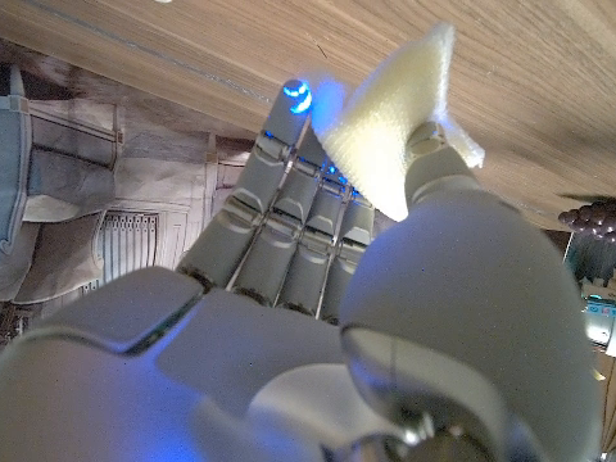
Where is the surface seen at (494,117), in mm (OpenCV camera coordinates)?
(206, -115, 312)

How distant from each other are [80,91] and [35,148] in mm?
139

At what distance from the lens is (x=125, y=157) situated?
2.026 feet

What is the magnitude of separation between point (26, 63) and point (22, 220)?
0.28 metres

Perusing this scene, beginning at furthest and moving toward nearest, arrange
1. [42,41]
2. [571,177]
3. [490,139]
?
[42,41] > [571,177] > [490,139]

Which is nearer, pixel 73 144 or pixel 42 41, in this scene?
pixel 42 41

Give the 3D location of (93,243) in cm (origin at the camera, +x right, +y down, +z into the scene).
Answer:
(-43.6, 2.4, 60.1)

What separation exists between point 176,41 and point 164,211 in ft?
1.17

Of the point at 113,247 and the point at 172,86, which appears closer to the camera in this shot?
the point at 172,86

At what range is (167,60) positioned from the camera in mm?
431

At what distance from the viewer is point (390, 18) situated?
0.22m

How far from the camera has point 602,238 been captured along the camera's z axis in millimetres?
449

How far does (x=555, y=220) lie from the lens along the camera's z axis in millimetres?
693

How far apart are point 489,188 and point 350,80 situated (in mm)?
418

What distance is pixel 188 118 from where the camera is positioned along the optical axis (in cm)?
65.6

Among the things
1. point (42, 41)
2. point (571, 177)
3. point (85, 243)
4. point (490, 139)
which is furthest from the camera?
point (85, 243)

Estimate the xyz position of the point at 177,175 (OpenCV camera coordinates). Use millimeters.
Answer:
(-280, -110, 637)

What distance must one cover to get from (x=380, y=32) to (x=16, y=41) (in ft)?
2.24

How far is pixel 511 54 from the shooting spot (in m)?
0.22

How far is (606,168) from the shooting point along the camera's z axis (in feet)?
1.16

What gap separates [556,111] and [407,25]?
17.2cm

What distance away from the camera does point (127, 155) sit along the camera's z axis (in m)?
0.62
